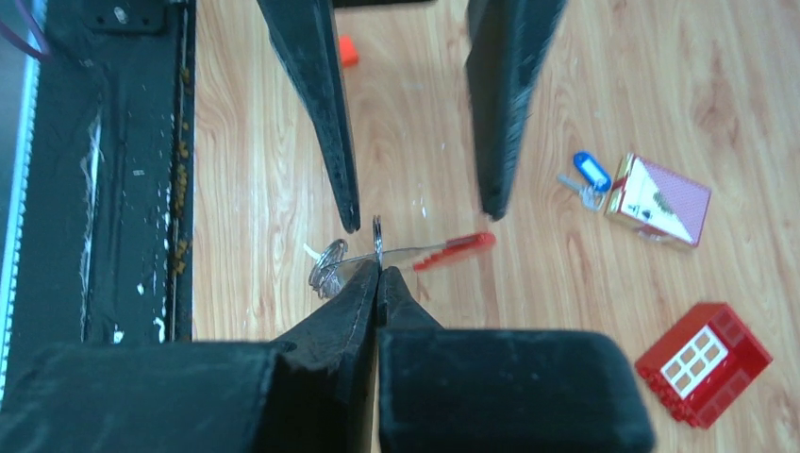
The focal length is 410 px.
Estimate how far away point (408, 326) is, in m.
0.086
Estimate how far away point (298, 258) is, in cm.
36.7
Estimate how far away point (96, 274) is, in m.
0.344
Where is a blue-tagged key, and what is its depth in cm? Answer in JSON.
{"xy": [584, 160], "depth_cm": 41.3}
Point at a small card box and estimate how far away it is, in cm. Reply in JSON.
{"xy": [657, 198], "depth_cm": 39.6}
